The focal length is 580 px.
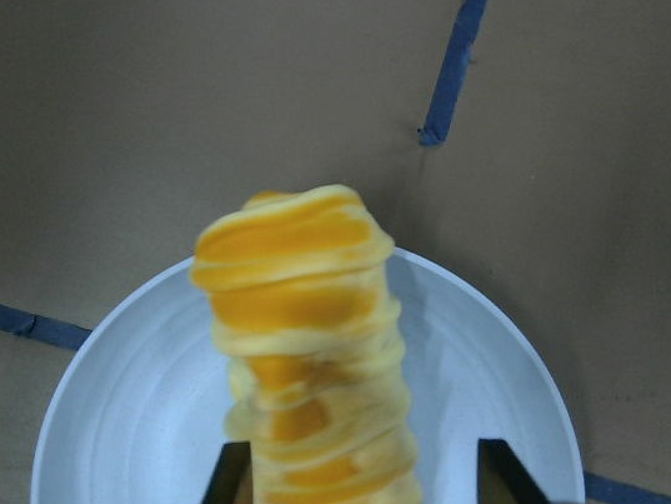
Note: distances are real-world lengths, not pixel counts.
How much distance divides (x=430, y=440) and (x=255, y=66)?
166 mm

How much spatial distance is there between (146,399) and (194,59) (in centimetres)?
13.9

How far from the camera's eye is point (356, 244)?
17.7 cm

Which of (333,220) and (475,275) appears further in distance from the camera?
(475,275)

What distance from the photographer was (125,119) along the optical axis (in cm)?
23.6

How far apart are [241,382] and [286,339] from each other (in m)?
0.03

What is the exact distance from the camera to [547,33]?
0.24m

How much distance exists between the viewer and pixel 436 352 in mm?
227

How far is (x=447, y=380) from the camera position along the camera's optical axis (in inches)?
8.97

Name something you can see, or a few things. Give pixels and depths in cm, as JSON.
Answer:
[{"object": "bread", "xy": [311, 370], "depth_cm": 17.4}]

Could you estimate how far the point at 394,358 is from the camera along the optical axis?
0.19 m

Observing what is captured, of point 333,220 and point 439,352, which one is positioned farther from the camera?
point 439,352

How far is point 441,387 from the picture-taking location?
22.8 centimetres

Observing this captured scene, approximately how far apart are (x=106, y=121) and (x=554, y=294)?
0.639 feet

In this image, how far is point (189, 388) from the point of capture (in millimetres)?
232

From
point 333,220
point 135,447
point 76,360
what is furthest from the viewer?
point 135,447

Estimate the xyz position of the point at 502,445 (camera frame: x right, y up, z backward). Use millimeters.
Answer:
(42, -49, -147)

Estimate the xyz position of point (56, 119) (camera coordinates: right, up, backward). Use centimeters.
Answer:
(-11.4, 5.4, -23.6)
